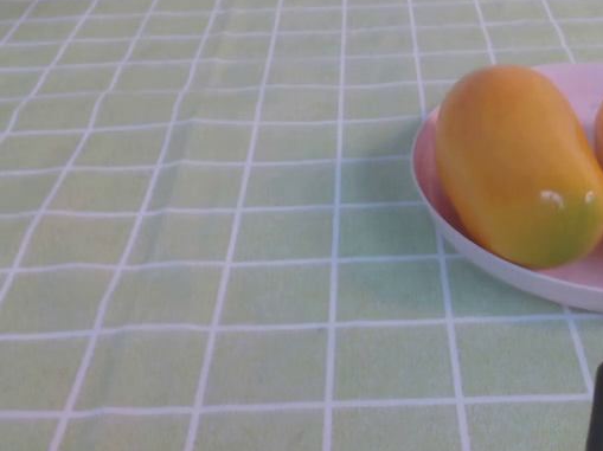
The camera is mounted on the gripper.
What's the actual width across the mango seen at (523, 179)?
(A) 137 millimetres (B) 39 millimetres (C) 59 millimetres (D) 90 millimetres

C

